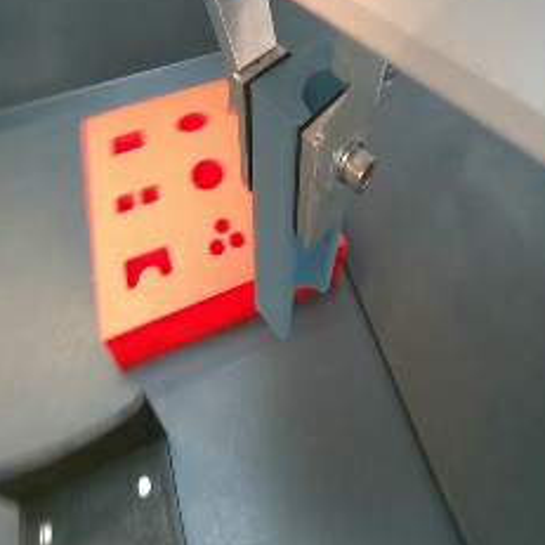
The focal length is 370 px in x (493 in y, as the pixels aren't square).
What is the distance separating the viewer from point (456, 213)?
31.9 centimetres

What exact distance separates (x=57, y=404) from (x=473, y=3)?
37.7 cm

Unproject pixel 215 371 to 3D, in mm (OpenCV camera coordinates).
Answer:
(-53, 70, 349)

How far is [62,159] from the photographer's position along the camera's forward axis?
0.467 m

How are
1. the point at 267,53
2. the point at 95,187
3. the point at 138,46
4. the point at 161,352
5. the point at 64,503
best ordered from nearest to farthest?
1. the point at 267,53
2. the point at 64,503
3. the point at 161,352
4. the point at 95,187
5. the point at 138,46

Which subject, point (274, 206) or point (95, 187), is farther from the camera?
point (95, 187)

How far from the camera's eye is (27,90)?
1.653ft

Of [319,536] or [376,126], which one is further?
[376,126]

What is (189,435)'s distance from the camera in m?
0.324

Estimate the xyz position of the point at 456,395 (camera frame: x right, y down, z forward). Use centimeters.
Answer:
(15.1, 7.5, 30.0)

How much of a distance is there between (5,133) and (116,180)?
0.229 meters

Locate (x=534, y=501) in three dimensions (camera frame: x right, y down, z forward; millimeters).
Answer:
(183, 120, 257)

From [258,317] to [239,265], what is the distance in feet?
0.179

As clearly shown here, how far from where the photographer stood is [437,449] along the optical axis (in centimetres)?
30.6

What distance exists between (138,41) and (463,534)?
0.579 metres

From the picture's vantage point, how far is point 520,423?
0.268m

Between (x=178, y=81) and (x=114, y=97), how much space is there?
0.301ft

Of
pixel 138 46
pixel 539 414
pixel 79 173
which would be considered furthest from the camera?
pixel 138 46

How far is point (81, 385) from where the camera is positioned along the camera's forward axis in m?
0.341

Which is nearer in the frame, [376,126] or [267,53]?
[267,53]

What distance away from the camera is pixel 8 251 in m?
0.404

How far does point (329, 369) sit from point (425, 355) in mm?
87

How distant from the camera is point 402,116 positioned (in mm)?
368
